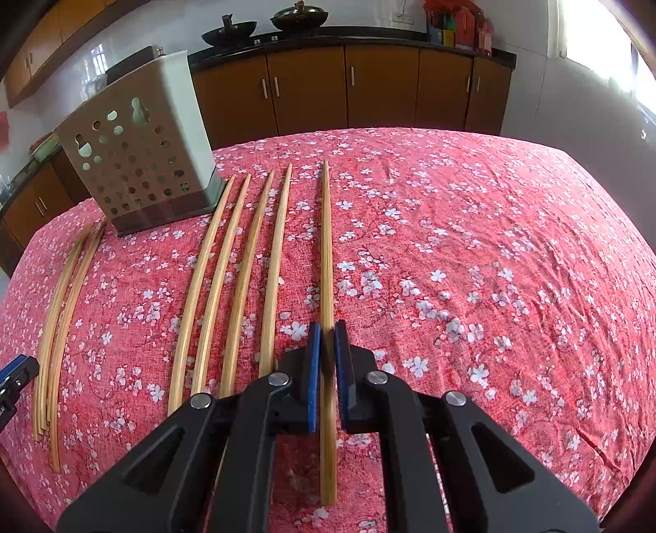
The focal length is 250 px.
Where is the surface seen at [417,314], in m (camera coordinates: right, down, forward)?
(0.051, 0.027, 0.134)

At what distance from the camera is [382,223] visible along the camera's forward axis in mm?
182

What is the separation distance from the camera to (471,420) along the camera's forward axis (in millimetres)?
53

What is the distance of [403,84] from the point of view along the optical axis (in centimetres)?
106.4

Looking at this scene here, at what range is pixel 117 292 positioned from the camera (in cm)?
15.6

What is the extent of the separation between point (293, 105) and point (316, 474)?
1365 millimetres

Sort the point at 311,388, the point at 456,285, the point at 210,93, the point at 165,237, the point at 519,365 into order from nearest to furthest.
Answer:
the point at 311,388, the point at 519,365, the point at 456,285, the point at 165,237, the point at 210,93

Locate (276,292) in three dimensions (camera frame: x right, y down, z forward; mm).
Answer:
(-30, 15, 147)

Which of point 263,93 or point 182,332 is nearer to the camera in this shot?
point 182,332

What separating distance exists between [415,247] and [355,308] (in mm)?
63

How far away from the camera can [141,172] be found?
15.8cm

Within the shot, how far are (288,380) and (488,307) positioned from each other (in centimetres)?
12.5

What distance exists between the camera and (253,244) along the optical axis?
0.169m

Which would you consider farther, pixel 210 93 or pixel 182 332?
pixel 210 93

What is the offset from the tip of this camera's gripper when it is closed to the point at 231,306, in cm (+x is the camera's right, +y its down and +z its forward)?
(-5.9, -1.2, 1.5)

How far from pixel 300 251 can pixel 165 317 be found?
103 mm

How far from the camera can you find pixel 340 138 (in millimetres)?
283

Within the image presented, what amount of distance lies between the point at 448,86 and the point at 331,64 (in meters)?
0.704

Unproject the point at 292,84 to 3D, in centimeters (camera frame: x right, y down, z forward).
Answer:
(-17.0, -88.9, 99.7)

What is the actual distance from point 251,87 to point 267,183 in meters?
1.131

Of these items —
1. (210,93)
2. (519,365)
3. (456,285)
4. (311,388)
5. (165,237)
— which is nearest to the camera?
(311,388)

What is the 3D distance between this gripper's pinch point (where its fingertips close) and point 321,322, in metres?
0.009

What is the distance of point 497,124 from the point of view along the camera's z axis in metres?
1.283

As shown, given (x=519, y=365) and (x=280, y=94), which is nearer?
(x=519, y=365)

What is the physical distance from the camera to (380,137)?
285 millimetres

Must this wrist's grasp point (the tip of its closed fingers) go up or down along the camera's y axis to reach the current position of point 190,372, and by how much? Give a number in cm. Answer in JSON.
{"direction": "down", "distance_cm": 2.3}

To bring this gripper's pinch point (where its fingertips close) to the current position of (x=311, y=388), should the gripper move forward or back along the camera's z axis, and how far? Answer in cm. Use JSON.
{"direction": "back", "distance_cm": 5.5}
